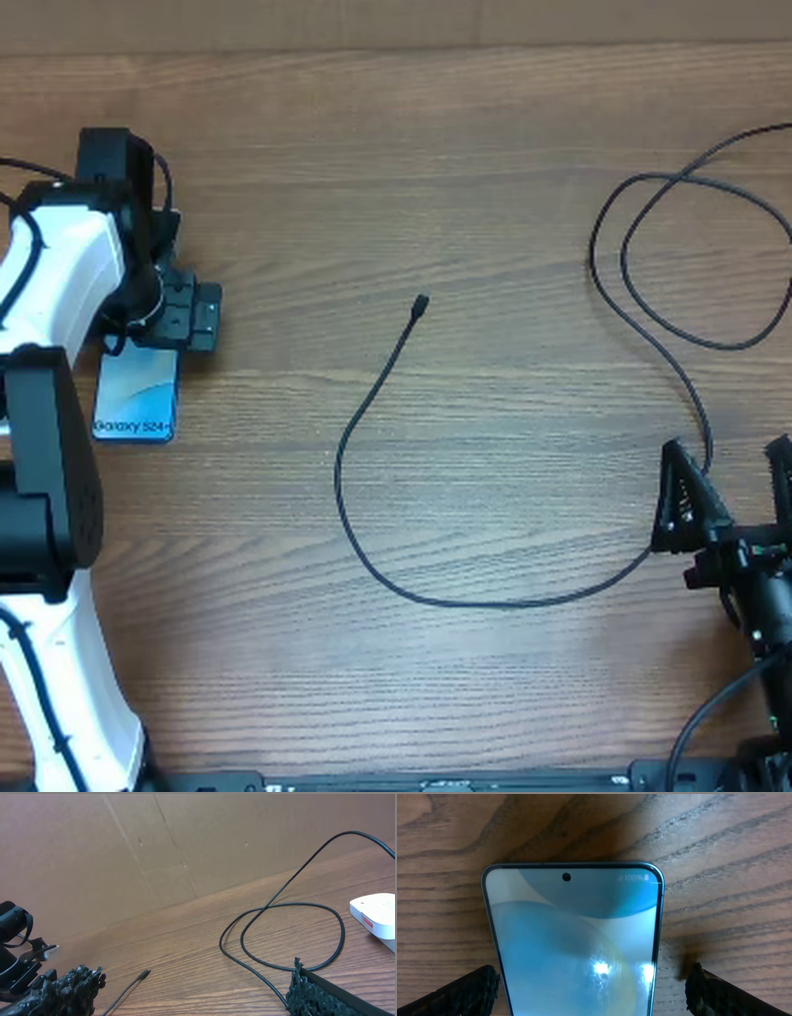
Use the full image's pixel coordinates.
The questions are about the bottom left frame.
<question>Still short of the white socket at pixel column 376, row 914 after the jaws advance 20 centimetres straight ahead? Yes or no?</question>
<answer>no</answer>
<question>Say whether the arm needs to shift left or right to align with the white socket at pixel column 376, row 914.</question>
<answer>right</answer>
